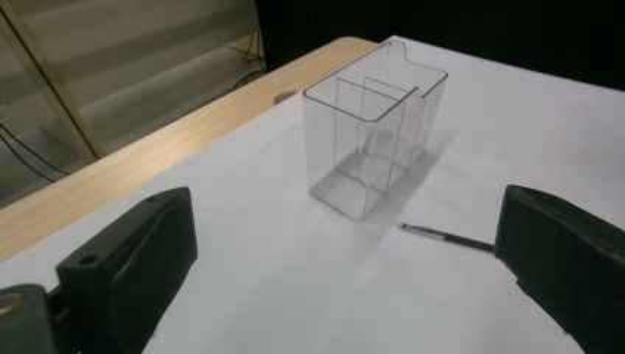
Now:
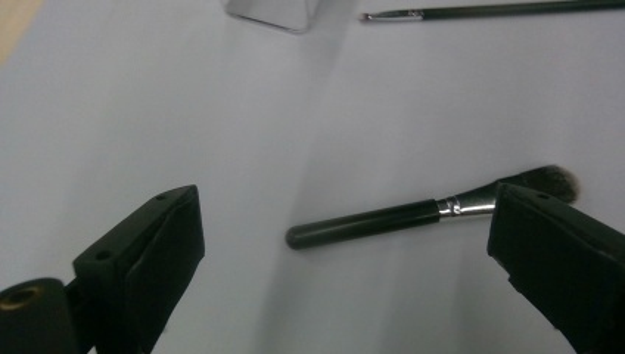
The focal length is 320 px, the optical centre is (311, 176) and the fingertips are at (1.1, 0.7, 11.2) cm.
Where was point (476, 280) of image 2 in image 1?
out of view
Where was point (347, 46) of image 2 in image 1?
[386, 240]
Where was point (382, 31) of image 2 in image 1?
[413, 238]
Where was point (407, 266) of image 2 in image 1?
out of view
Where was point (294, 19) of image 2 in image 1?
[353, 211]
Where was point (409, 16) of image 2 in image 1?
[434, 235]
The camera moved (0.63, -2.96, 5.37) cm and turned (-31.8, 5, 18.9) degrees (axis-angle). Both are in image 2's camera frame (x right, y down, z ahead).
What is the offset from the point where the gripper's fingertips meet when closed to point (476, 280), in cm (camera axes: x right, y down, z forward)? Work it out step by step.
In image 1: out of view, so can't triangulate
Depth: about 14.8 cm
Right of the camera = (x - centre x) * depth / focal length = (476 - 311) * 14.8 / 320 = 7.6 cm
Down from the camera = (y - centre y) * depth / focal length = (280 - 176) * 14.8 / 320 = 4.8 cm
From the fingertips = (right, down, depth) - fingertips = (7.6, 4.8, 14.8) - (1.1, 0.7, 11.2) = (6.5, 4.1, 3.6) cm
If I closed now, would that point be between the fingertips? no
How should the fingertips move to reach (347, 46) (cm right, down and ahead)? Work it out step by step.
In image 1: (386, 240)
Lens distortion: small
With the camera's turn undone = (386, 240) rotated by (31.8, -5, -18.9) degrees = (347, 35)
Shift in y = 35 - 46 = -11 px
Pixels from centre = 35 - 176 = -141 px
Depth = (focal length * move down - pixels from centre * move ahead) / shift = (320 * (-2.96) - (-141) * 5.37) / (-11) = (-947.2 - (-757.17)) / (-11) = -190.03 / (-11) = 17.3 cm
Right of the camera = (x - centre x) * depth / focal length = (347 - 311) * 17.3 / 320 = 1.9 cm
Down from the camera = (y - centre y) * depth / focal length = (46 - 176) * 17.3 / 320 = -7.0 cm
From the fingertips = (right, down, depth) - fingertips = (1.9, -7.0, 17.3) - (1.1, 0.7, 11.2) = (0.8, -7.7, 6.1) cm
If I closed now, would that point be between the fingertips? no
